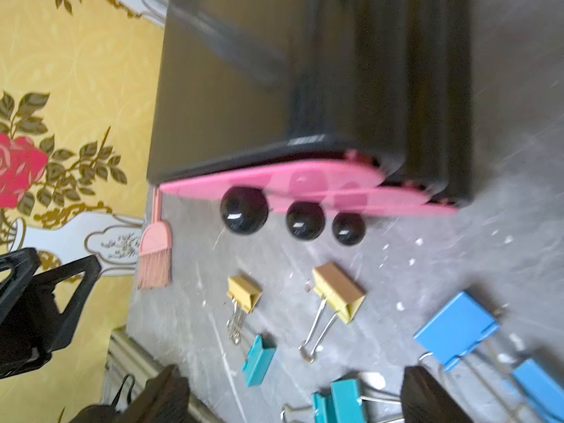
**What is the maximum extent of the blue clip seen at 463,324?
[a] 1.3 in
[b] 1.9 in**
[b]

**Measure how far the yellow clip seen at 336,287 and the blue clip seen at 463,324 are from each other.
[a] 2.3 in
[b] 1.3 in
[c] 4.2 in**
[c]

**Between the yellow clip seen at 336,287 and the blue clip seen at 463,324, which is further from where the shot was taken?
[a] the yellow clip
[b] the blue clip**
[a]

